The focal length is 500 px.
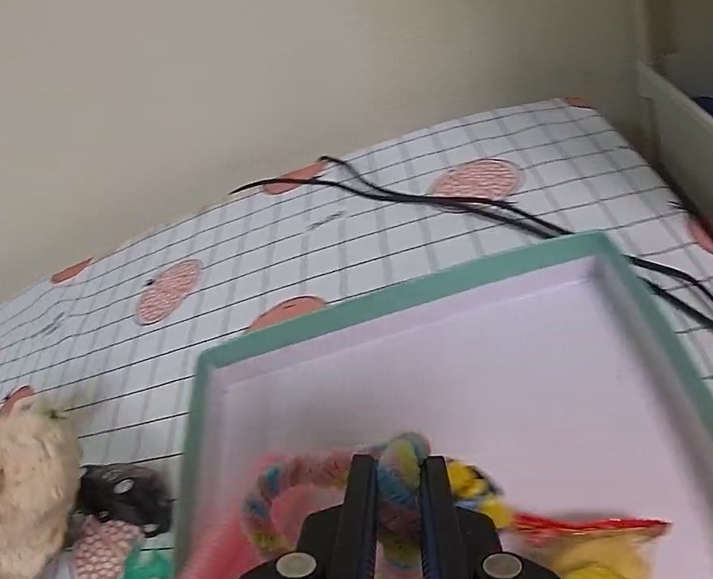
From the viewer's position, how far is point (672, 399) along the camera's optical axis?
174 mm

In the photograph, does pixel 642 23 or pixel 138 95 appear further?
pixel 138 95

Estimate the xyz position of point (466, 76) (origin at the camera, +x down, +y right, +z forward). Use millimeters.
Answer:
(-204, 100, 433)

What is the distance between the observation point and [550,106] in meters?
0.392

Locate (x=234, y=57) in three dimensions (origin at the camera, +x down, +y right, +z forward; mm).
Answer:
(-218, -115, 420)

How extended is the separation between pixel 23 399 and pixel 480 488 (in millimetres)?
407

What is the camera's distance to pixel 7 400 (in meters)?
0.378

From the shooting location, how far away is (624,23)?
1.247ft

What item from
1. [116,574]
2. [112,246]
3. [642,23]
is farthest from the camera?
[112,246]

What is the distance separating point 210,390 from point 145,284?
0.636 feet

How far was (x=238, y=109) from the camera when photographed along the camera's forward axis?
454 mm

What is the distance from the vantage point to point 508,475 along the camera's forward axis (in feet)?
0.607

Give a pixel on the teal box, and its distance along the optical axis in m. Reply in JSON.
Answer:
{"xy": [687, 367], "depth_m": 0.162}

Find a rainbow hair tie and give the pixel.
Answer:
(394,481)

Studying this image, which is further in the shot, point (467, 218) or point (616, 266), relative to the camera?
point (467, 218)

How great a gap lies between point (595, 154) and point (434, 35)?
0.188 metres

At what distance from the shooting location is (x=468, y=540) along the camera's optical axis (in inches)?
3.22

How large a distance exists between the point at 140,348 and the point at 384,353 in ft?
0.657

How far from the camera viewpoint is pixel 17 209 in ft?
1.660
